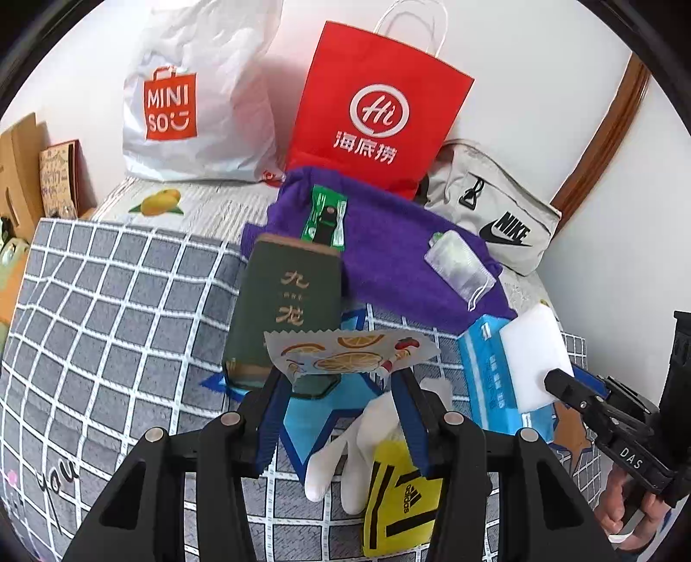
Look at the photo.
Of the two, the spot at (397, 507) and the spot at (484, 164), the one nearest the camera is the spot at (397, 507).
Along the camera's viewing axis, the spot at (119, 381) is 15.6 centimeters out.
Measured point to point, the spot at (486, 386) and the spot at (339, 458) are 16.8 centimeters apart.
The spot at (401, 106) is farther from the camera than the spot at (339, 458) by 12.3 centimeters.
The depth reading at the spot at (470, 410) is 25.2 centimeters.
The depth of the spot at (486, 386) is 23.9 centimeters.
